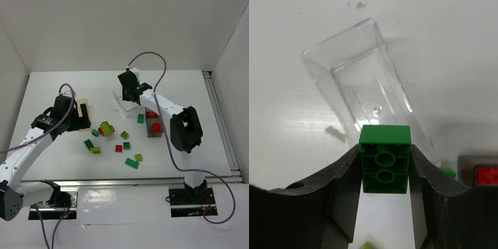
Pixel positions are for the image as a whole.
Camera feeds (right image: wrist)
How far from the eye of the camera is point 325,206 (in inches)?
2.76

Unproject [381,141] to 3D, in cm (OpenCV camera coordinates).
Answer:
(0.5, 1.0, 12.5)

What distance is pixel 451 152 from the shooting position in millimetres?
254

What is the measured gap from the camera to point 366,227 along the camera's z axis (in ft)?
0.894

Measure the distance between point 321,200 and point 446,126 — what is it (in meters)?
0.218

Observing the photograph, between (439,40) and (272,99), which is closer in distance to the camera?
(439,40)

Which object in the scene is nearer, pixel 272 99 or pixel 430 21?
pixel 430 21

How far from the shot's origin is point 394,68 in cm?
25.8

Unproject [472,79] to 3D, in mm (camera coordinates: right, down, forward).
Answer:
(125, -58, 246)

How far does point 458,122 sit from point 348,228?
0.200 metres

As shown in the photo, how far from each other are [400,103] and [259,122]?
18.8 cm

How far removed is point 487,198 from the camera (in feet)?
0.102

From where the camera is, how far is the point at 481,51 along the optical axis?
24.3 cm

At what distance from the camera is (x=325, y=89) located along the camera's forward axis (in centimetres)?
27.0

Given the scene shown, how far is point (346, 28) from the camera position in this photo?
263 millimetres

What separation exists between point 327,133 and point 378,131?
0.491 ft
